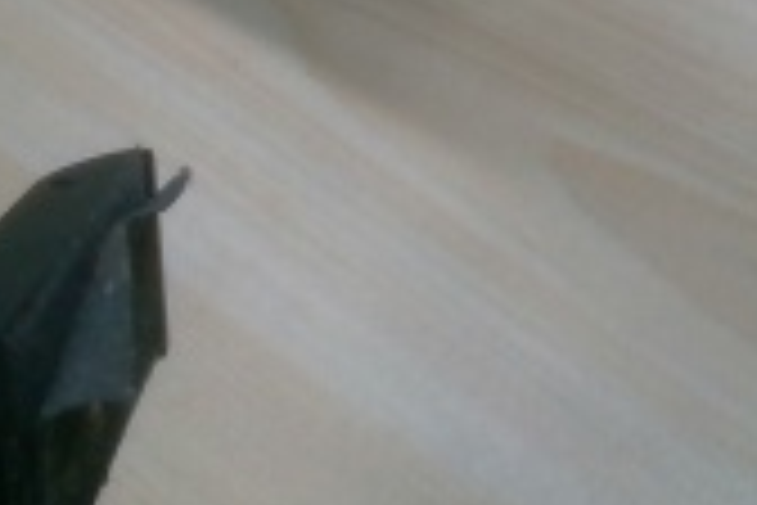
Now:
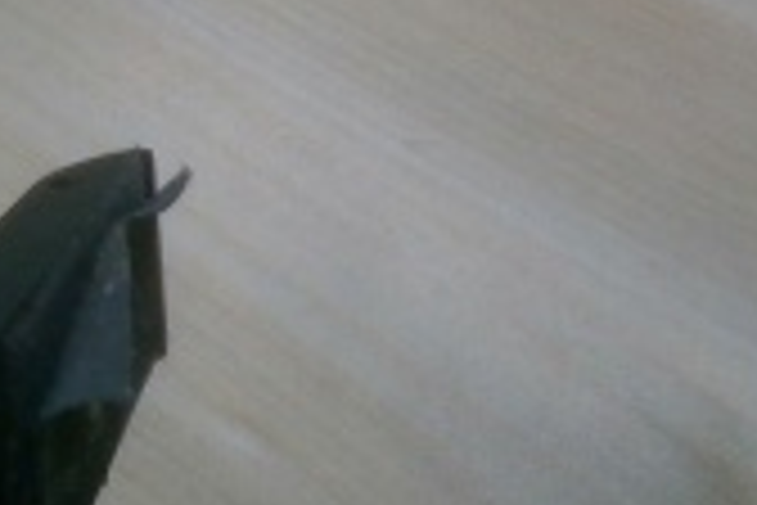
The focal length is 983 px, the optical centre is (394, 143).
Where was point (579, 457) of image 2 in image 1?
out of view
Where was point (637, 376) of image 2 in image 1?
out of view
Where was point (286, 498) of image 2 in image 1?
out of view
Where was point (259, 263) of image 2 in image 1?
out of view
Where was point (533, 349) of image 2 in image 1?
out of view
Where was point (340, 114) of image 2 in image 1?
out of view
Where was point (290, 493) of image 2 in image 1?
out of view
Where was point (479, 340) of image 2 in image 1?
out of view
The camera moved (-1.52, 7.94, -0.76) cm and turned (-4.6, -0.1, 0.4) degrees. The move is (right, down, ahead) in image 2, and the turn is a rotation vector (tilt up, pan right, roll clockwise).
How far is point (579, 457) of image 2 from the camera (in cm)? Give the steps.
Match in image 1: out of view, so can't triangulate
Depth ≈ 12.8 cm
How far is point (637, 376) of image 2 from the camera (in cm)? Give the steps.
Match in image 1: out of view, so can't triangulate
Depth ≈ 13.2 cm
